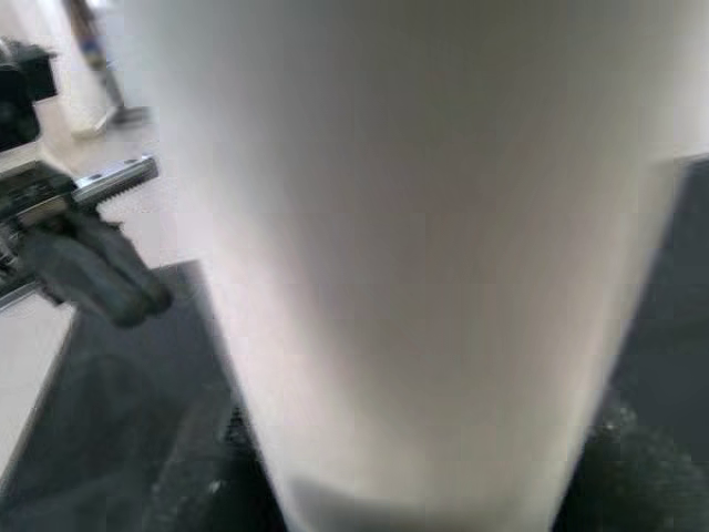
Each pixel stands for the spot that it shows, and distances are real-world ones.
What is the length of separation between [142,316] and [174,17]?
16.7cm

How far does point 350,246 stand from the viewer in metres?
0.04

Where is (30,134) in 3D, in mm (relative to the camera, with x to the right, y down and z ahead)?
(-149, -58, 206)

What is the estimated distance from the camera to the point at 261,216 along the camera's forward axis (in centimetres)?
4.5

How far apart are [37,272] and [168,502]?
0.572 ft

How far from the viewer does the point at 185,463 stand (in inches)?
2.43

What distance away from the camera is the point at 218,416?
66 mm

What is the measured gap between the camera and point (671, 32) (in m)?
0.04

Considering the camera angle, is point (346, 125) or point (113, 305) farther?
point (113, 305)

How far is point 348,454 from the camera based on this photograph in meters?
0.06

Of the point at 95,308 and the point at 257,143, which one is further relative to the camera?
the point at 95,308

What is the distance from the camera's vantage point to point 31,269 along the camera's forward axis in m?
0.19

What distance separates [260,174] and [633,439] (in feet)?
0.20

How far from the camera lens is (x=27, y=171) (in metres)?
0.20

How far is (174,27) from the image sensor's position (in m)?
0.04

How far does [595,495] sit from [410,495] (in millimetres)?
26

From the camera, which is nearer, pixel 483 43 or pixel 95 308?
pixel 483 43

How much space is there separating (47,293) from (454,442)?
0.666 ft

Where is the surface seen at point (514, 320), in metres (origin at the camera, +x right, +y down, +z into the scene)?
(0.017, 0.006, 0.046)

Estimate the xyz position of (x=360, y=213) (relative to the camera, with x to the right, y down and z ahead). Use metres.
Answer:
(0.001, -0.004, 0.042)
